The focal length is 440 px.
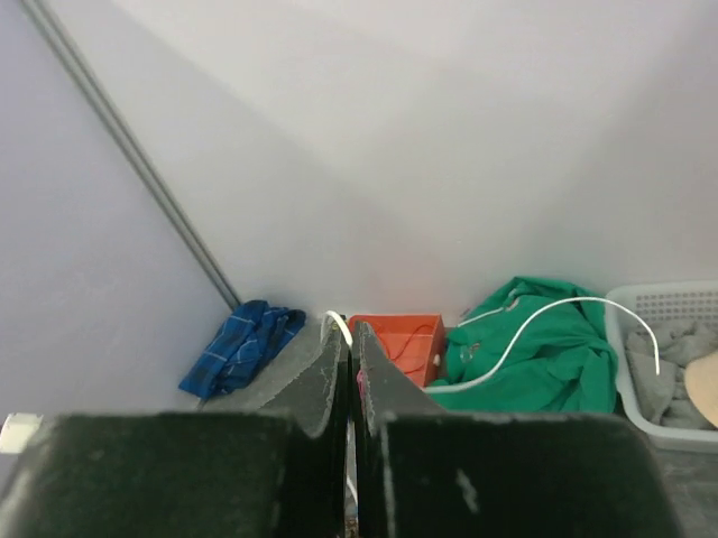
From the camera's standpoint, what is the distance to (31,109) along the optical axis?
73.4 cm

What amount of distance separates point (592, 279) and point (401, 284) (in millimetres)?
355

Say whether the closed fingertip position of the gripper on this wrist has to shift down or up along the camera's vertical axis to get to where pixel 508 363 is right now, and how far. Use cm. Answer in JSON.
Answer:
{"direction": "down", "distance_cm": 12.2}

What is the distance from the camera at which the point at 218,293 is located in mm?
1112

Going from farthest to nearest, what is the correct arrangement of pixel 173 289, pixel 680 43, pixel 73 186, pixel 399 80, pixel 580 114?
pixel 173 289 > pixel 73 186 > pixel 399 80 > pixel 580 114 > pixel 680 43

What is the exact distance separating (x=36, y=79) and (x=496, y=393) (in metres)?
0.92

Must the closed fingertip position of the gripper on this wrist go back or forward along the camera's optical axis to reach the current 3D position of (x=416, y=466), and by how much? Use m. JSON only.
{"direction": "back", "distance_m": 0.117}

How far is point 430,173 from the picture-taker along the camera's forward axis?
72.0 centimetres

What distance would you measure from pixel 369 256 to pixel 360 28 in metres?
0.42

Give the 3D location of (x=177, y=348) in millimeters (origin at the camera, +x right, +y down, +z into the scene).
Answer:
(-409, 179, 999)

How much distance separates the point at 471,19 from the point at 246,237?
0.63m

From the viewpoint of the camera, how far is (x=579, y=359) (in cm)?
61.0

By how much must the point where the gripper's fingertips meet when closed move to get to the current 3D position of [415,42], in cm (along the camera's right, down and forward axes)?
(8.2, -33.3, 44.7)

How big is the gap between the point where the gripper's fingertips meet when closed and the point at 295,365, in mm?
848

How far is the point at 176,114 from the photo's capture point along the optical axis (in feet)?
2.66

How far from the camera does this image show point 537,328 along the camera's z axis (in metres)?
0.64

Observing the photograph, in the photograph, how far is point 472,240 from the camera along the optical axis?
30.72 inches

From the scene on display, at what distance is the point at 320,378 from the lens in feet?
0.31

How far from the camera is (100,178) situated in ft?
2.75

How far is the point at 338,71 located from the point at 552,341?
20.03 inches

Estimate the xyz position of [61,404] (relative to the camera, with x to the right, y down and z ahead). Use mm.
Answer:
(-524, 238, 769)

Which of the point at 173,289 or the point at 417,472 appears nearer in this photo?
the point at 417,472

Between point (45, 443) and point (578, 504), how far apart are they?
0.127ft

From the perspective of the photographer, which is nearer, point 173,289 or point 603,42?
point 603,42

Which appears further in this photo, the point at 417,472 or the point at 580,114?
the point at 580,114

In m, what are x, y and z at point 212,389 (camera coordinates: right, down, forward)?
(-0.311, 0.258, 0.943)

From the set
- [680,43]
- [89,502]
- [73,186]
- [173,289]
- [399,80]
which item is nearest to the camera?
[89,502]
